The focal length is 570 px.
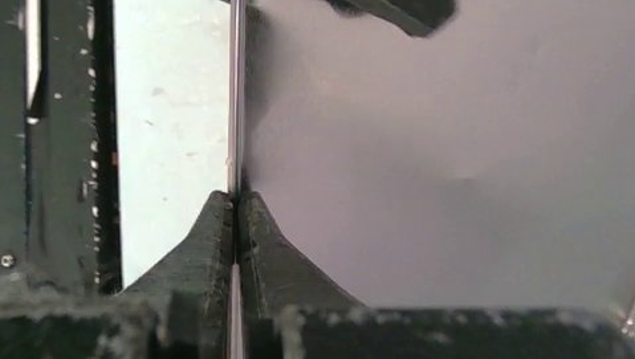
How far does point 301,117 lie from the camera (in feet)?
0.45

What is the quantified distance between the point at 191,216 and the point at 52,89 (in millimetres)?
147

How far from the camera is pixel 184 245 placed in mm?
104

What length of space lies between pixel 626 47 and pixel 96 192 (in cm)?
34.5

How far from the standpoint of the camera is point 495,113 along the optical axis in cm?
14.4

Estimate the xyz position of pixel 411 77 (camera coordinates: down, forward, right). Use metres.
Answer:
(-0.024, 0.136, 0.022)

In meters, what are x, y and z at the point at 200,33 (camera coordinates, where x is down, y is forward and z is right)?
(-0.099, 0.377, -0.080)

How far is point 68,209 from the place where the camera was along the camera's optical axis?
397 mm

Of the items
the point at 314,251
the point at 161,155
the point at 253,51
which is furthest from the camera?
the point at 161,155

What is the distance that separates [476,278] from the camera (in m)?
0.17

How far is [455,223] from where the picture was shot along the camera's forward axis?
0.526 feet

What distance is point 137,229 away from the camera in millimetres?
388

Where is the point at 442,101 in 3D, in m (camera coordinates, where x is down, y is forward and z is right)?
(-0.019, 0.140, 0.029)

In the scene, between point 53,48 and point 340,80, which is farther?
point 53,48

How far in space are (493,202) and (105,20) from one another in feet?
1.10

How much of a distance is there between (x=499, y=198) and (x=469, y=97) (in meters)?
0.03

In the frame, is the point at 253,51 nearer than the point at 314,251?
Yes

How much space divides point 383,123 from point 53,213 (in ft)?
1.10

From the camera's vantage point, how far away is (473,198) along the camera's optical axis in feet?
0.51

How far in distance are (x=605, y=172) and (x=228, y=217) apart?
0.10 m

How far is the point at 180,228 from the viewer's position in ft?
1.25

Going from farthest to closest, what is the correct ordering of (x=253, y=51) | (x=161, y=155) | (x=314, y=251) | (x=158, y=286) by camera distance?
(x=161, y=155) → (x=314, y=251) → (x=253, y=51) → (x=158, y=286)
